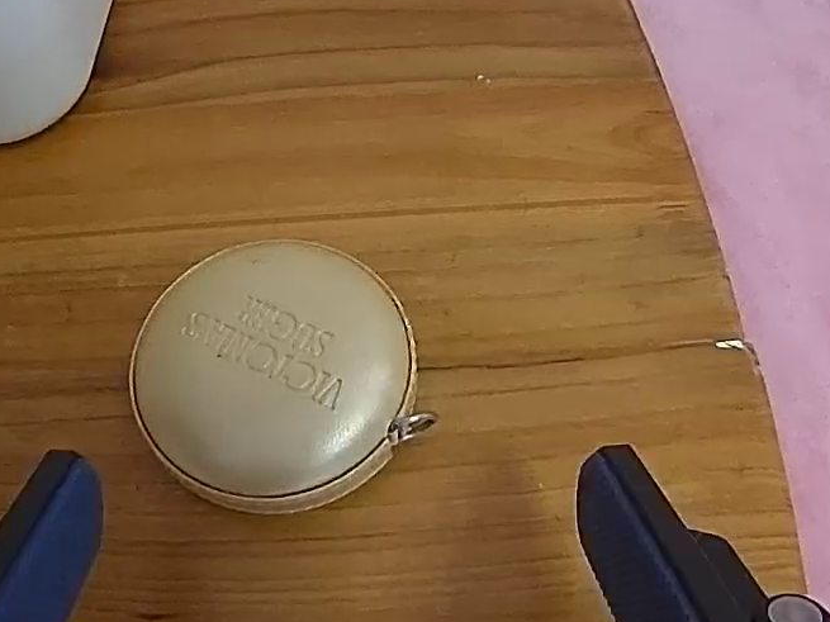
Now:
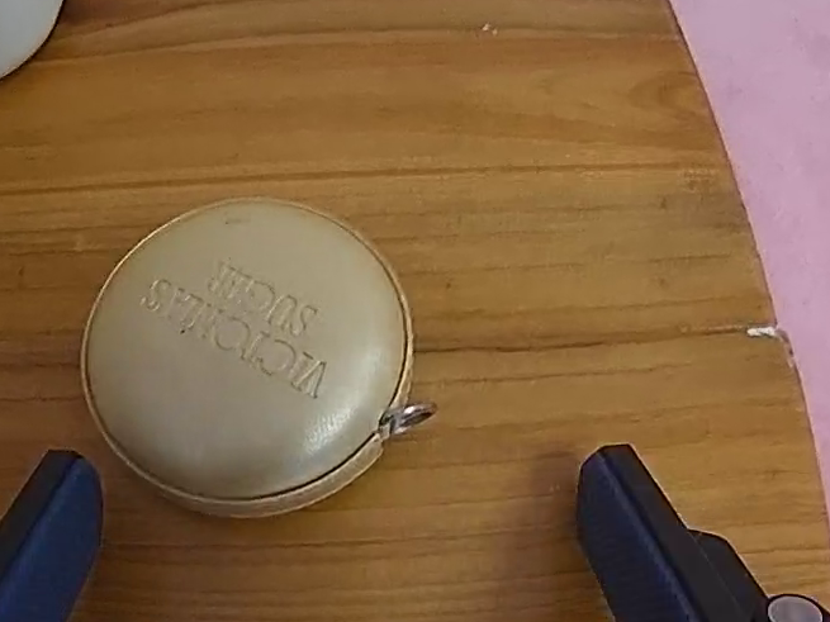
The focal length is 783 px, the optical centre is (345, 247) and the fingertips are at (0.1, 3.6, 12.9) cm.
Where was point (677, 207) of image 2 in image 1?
[651, 236]
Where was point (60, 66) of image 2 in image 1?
[91, 119]
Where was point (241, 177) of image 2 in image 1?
[262, 220]
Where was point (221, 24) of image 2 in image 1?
[237, 80]
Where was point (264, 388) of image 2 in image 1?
[289, 402]
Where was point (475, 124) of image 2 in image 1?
[469, 167]
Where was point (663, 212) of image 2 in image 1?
[638, 241]
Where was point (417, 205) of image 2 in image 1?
[419, 242]
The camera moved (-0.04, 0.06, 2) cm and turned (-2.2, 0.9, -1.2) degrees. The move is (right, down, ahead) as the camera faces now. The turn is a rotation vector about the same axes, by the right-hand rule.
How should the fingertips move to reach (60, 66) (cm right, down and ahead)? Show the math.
Same point in image 1: (91, 119)
Lens distortion: too large to triangulate
Depth by eye ≈ 17.5 cm
Right of the camera ≈ -6.8 cm
Down from the camera ≈ -4.3 cm
Offset = (right, down, depth) − fingertips = (-6.8, -4.3, 17.5) − (0.1, 3.6, 12.9) = (-6.9, -7.9, 4.6) cm
Is that point where the fingertips would close? no
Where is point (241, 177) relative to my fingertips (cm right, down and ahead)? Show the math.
Same point in image 1: (262, 220)
Lens distortion: small
Corrected for the turn = (262, 220) rotated by (2.2, -0.9, 1.2) degrees = (250, 188)
Disparity in y = 188 − 177 = 11 px
Pixels from centre = 188 − 247 = -59 px
Depth = (focal length × move down − pixels from centre × move ahead) / disparity = (783 × 0.06 − (-59) × 2) / 11 = (46.98 − (-118)) / 11 = 164.98 / 11 = 15.0 cm
Right of the camera = (x − centre x) × depth / focal length = (241 − 345) × 15.0 / 783 = -2.0 cm
Down from the camera = (y − centre y) × depth / focal length = (177 − 247) × 15.0 / 783 = -1.3 cm
Offset = (right, down, depth) − fingertips = (-2.0, -1.3, 15.0) − (0.1, 3.6, 12.9) = (-2.1, -4.9, 2.1) cm
Is that point where the fingertips would close? no
